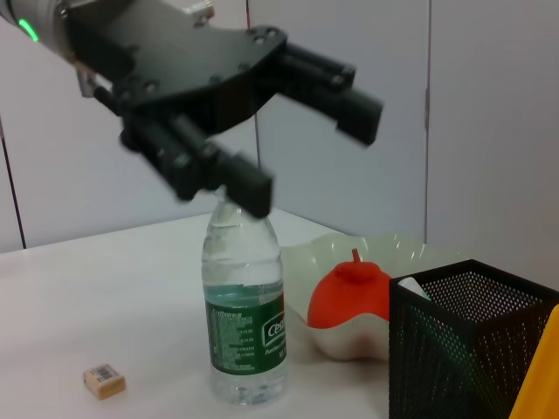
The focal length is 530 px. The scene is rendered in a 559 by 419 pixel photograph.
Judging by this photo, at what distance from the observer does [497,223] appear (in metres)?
0.55

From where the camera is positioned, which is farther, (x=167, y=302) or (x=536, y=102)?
(x=167, y=302)

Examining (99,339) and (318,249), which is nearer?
(99,339)

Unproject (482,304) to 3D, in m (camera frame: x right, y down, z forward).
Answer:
(0.132, 0.063, 0.358)

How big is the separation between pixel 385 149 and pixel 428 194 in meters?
0.09

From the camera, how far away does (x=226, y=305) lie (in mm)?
373

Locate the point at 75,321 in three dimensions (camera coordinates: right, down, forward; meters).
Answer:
(-0.216, 0.115, 0.549)

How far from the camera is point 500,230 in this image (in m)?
0.54

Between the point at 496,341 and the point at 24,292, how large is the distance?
54.6 cm

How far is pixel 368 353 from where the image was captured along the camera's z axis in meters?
0.43

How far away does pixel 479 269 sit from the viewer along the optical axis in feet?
1.18

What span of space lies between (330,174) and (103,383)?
0.47m

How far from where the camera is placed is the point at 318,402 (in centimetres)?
39.6

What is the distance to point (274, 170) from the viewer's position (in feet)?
3.09

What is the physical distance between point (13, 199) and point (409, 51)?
59.2 cm

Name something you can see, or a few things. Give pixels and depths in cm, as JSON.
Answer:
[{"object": "pale fruit plate", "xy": [393, 257], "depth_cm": 58.1}, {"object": "holder", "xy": [463, 350], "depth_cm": 28.5}, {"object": "bottle", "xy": [245, 305], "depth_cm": 37.2}, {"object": "orange", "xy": [354, 292], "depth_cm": 44.9}]

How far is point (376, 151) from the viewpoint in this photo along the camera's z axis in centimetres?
69.0

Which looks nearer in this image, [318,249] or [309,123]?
[318,249]
